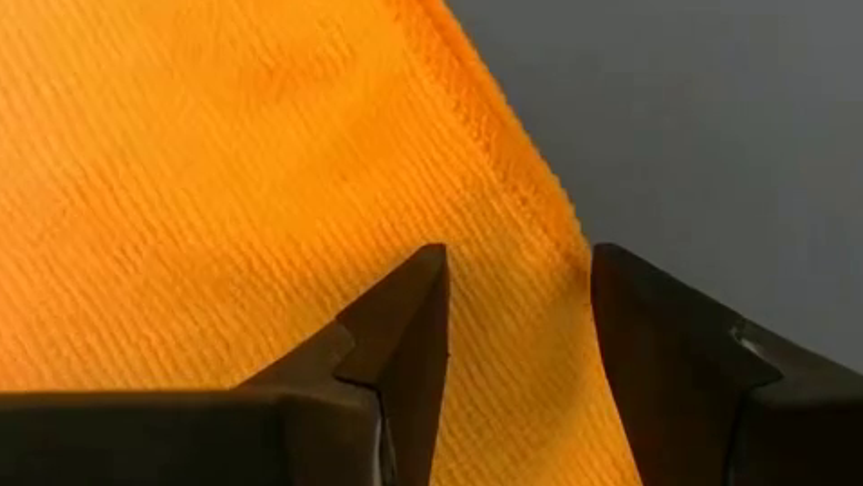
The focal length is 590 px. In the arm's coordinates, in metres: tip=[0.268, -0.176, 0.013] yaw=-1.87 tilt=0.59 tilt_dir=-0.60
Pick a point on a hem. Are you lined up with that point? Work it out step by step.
Hem: pixel (506, 152)
Where the gripper would land: (510, 274)
Offset right in the picture ≈ -0.001 m
Offset up in the picture ≈ 0.025 m
Picture right, in the arm's axes = (cos(yaw), sin(yaw)) = (cos(-1.87), sin(-1.87)) = (-0.295, -0.956)
Picture up, in the arm's axes = (-sin(yaw), cos(yaw)) = (0.956, -0.295)
Move = offset right * picture right + offset up * picture up = -0.001 * (-0.295, -0.956) + 0.025 * (0.956, -0.295) = (0.024, -0.006) m
Goal = tip + move = (0.268, -0.176) + (0.024, -0.006) = (0.292, -0.182) m
Distance to move = sqrt(0.024^2 + (-0.006)^2) = 0.025 m
Lined up (within 0.02 m)? 0.025 >= 0.02, so no
